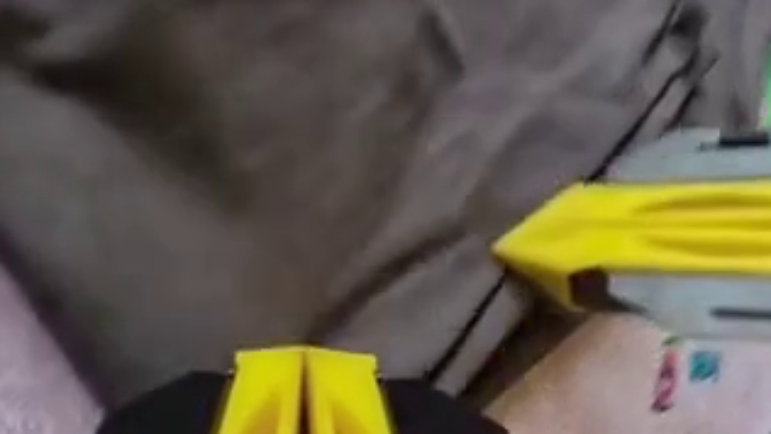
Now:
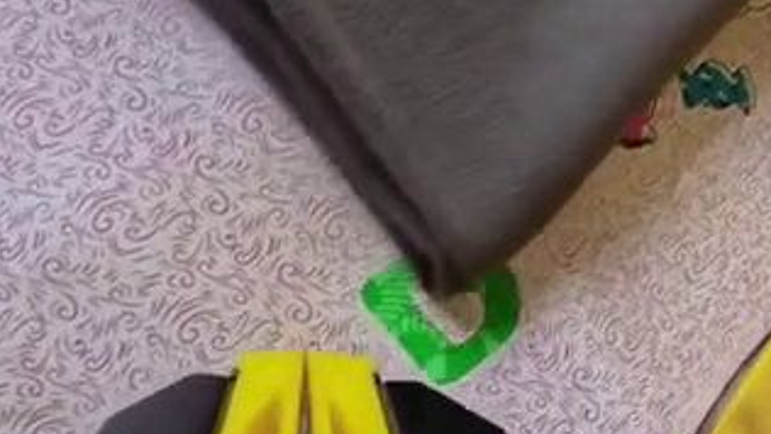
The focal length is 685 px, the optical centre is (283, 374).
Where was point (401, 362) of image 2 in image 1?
out of view
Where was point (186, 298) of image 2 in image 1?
out of view
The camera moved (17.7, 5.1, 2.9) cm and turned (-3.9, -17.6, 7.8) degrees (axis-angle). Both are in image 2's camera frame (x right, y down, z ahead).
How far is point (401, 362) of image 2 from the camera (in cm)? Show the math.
Same point in image 1: out of view, so can't triangulate
Depth ≈ 20.4 cm
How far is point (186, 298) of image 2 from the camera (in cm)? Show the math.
Same point in image 1: out of view, so can't triangulate
Depth ≈ 19.4 cm
